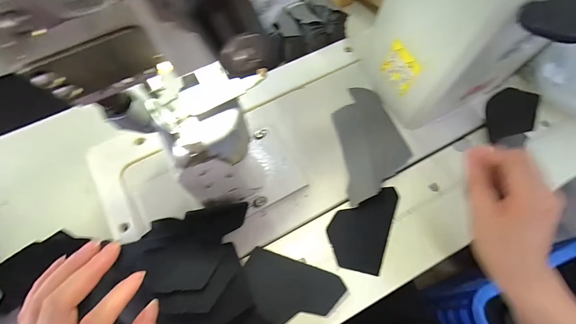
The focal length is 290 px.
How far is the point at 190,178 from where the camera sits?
23.9cm

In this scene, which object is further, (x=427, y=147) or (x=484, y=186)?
(x=427, y=147)

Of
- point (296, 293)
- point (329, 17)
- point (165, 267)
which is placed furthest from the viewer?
point (329, 17)

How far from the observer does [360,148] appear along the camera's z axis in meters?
0.39

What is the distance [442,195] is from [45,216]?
0.55 m

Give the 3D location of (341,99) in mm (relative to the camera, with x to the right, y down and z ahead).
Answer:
(77, -91, 425)

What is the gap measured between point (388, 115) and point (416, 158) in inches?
2.92

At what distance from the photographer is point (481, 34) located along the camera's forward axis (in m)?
0.26

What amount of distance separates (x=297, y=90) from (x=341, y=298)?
0.28m

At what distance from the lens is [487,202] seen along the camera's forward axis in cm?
27.2

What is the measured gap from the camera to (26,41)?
0.292 ft

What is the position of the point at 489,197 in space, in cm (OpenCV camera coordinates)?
(18.6, 3.3, 27.1)

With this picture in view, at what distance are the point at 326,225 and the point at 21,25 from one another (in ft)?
1.09

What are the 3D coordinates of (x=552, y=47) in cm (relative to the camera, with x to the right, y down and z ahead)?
(35.3, -15.3, 39.1)

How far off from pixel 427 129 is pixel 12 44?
0.43 metres

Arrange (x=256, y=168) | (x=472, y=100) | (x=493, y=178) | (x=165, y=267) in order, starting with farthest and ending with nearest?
(x=472, y=100) → (x=256, y=168) → (x=165, y=267) → (x=493, y=178)

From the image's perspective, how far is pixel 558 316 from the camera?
0.25m

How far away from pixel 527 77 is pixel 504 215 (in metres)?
0.29

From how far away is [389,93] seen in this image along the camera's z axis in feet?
1.34

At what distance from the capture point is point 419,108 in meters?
0.37

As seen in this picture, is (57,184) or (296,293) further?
(57,184)

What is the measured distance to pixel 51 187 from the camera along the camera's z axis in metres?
0.43

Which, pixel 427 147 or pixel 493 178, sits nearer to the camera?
pixel 493 178
